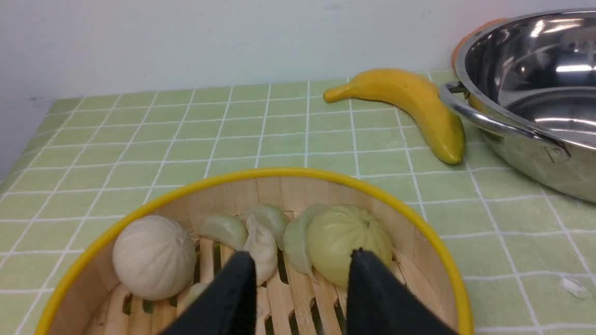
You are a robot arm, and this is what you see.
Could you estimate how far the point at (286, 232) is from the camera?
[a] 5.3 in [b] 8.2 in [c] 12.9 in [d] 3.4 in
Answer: c
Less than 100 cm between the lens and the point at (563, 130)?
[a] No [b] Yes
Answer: b
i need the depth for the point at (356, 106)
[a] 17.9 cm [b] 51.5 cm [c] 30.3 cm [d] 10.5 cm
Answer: b
